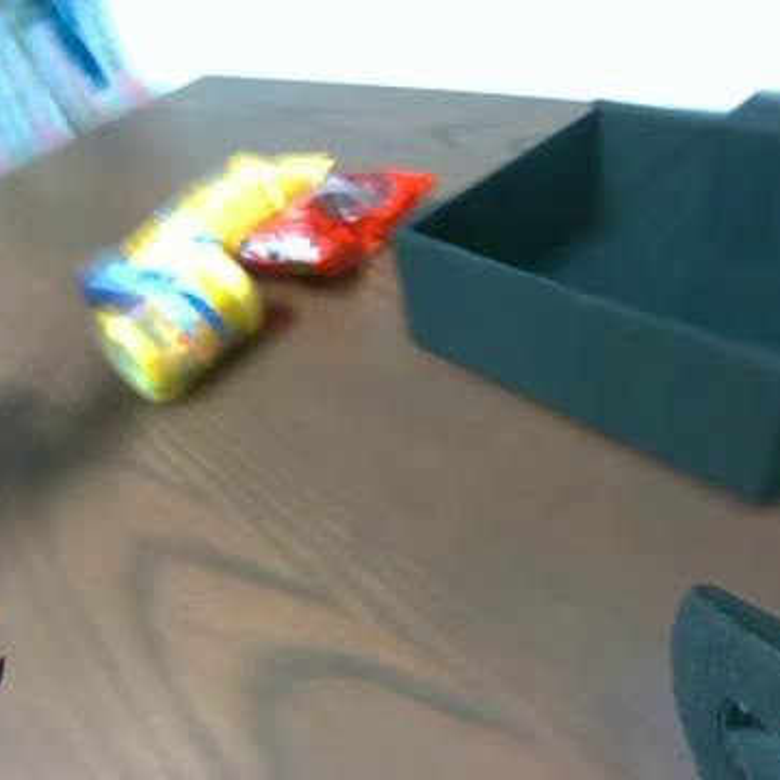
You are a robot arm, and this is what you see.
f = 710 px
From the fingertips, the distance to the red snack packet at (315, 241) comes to 40.3 cm.
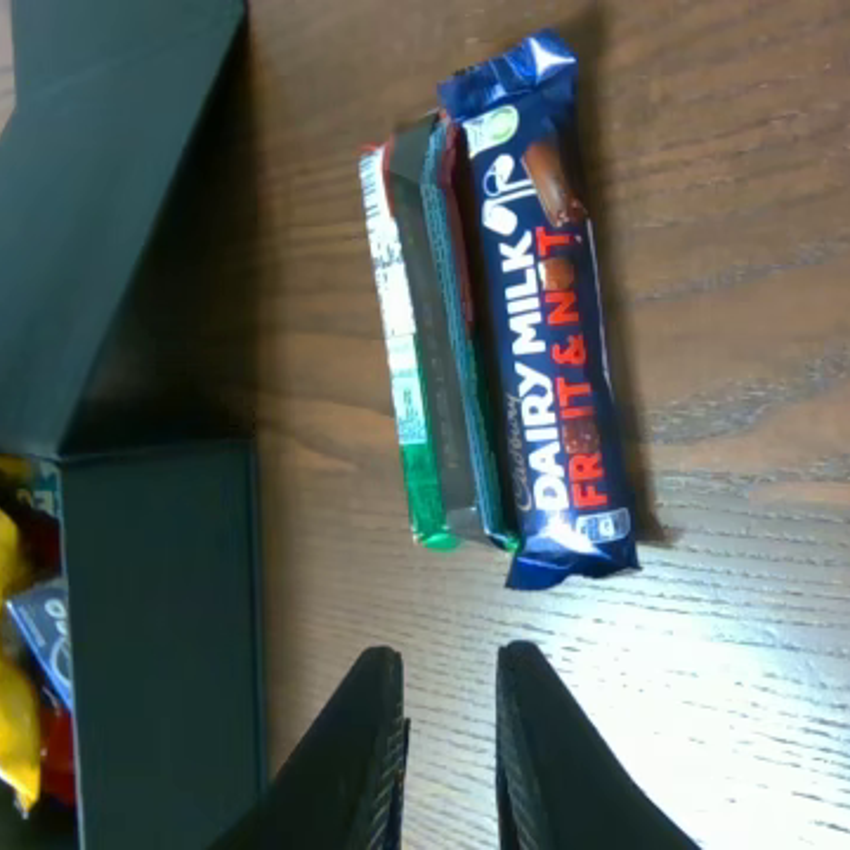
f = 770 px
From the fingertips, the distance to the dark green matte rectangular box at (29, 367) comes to 24.7 cm.
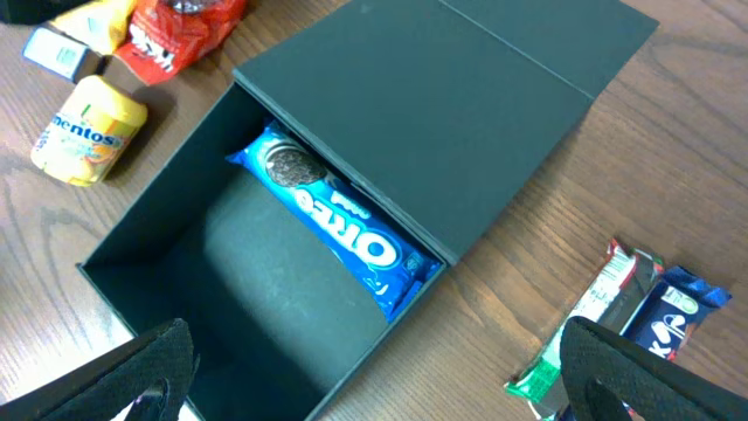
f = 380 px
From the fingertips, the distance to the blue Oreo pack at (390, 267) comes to 17.4 cm.
